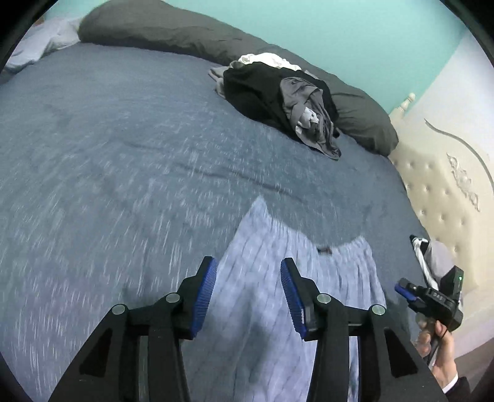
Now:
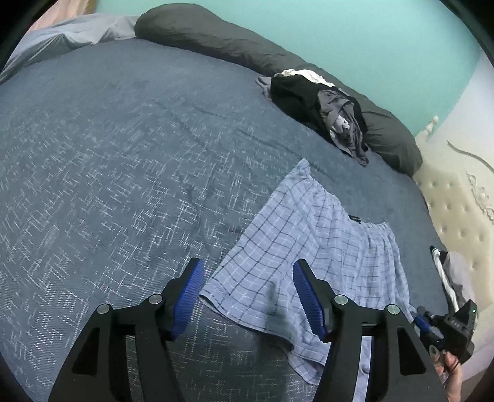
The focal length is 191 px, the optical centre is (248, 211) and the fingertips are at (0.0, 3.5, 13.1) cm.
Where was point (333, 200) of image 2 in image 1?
[298, 240]
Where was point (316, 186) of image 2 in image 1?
[276, 229]
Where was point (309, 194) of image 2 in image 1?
[266, 245]
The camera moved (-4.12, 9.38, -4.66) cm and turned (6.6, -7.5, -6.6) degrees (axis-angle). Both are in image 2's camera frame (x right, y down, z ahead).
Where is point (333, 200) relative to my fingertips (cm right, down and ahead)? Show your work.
In image 1: (298, 240)
Lens distortion: small
With the camera's turn undone = (298, 240) rotated by (-6.6, 7.5, 6.6) degrees = (322, 272)
Disparity in y = 272 - 200 = 72 px
Pixels from centre = 272 - 211 = 61 px
Depth = (focal length × move down - pixels from centre × move ahead) / disparity = (191 × 9.38 - 61 × (-4.66)) / 72 = (1791.58 - (-284.26)) / 72 = 2075.84 / 72 = 28.8 cm
Right of the camera ≈ 13.8 cm
Down from the camera ≈ -1.7 cm
Offset = (right, down, depth) - fingertips = (13.8, -1.7, 28.8) - (0.0, 3.5, 13.1) = (13.8, -5.2, 15.7) cm
Is that point where the fingertips would close? no
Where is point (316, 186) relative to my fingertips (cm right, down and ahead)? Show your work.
In image 1: (276, 229)
Lens distortion: small
With the camera's turn undone = (276, 229) rotated by (-6.6, 7.5, 6.6) degrees = (299, 257)
Disparity in y = 257 - 186 = 71 px
Pixels from centre = 257 - 211 = 46 px
Depth = (focal length × move down - pixels from centre × move ahead) / disparity = (191 × 9.38 - 46 × (-4.66)) / 71 = (1791.58 - (-214.36)) / 71 = 2005.94 / 71 = 28.3 cm
Right of the camera ≈ 10.7 cm
Down from the camera ≈ -3.9 cm
Offset = (right, down, depth) - fingertips = (10.7, -3.9, 28.3) - (0.0, 3.5, 13.1) = (10.7, -7.4, 15.2) cm
Is that point where the fingertips would close? no
